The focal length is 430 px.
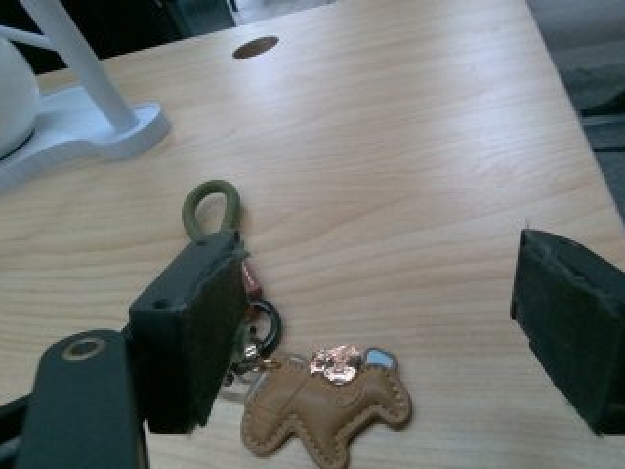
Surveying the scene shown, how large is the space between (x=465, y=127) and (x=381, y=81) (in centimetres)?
9.3

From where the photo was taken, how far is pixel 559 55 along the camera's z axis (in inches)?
57.84

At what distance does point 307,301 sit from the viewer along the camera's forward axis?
17.9cm

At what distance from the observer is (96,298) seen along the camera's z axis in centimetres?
22.4

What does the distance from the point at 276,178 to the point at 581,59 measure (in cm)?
161.8

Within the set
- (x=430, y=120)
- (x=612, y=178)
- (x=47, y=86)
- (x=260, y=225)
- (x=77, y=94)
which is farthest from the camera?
(x=612, y=178)

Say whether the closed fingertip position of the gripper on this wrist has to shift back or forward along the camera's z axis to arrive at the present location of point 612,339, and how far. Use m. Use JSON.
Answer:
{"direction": "back", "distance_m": 0.048}

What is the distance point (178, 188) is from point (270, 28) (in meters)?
0.274

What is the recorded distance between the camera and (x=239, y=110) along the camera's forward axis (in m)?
0.336

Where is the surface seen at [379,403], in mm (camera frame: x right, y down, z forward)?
(22, 54, 135)

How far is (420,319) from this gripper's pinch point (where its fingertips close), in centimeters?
5.6

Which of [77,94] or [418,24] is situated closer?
[418,24]

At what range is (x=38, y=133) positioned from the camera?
394mm

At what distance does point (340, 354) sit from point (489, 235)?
0.262ft

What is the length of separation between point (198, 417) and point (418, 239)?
13.3 cm

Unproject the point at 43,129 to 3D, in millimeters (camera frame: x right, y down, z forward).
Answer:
(-240, -94, 398)

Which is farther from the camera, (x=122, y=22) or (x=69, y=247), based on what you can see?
(x=122, y=22)

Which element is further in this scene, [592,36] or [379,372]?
[592,36]

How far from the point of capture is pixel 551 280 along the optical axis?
0.079 m

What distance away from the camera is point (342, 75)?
32.6cm

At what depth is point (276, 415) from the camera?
0.141m

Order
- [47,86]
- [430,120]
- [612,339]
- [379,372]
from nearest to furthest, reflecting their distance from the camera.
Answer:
1. [612,339]
2. [379,372]
3. [430,120]
4. [47,86]

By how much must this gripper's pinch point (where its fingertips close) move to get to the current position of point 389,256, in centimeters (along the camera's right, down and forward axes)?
(1.6, 0.3, 7.1)

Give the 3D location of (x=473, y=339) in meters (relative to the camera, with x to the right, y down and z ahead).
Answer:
(0.056, 0.037, 0.144)

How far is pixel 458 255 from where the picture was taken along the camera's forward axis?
0.171 meters

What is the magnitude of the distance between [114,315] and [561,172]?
22.0 centimetres

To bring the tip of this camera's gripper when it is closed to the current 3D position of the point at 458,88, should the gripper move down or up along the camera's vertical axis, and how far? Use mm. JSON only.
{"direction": "up", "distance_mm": 99}
